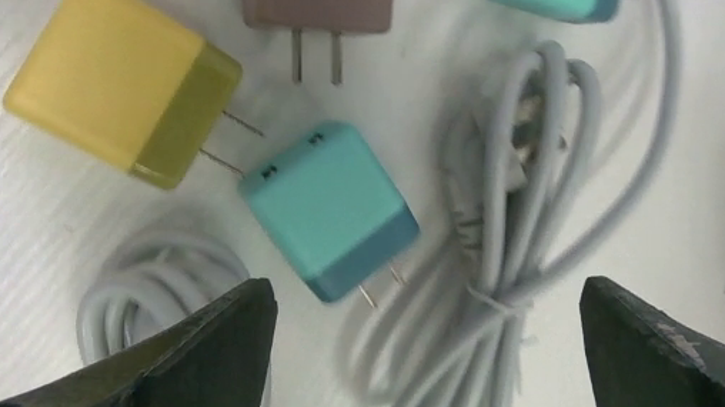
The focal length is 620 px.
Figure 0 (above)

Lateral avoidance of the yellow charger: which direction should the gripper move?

Right

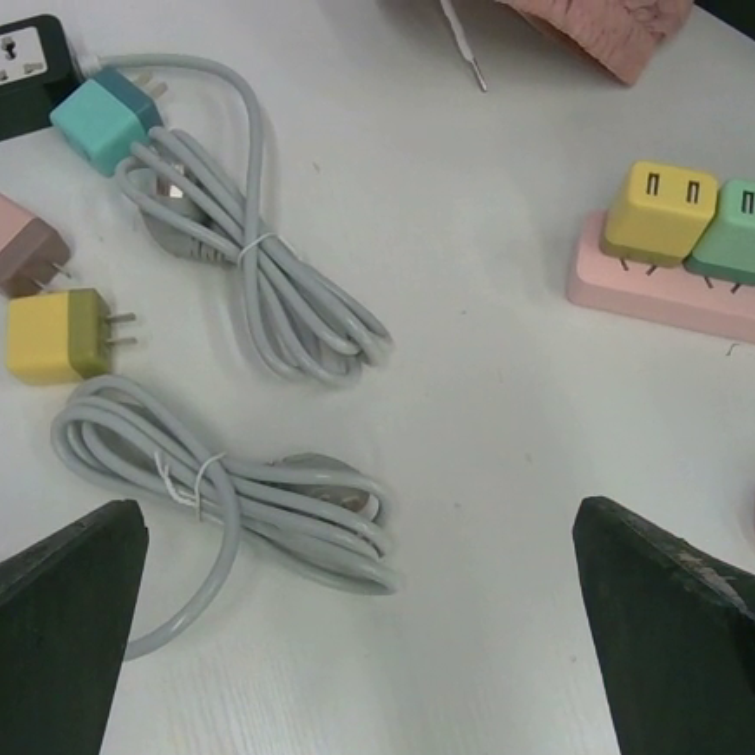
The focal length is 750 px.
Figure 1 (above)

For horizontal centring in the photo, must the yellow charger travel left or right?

Left

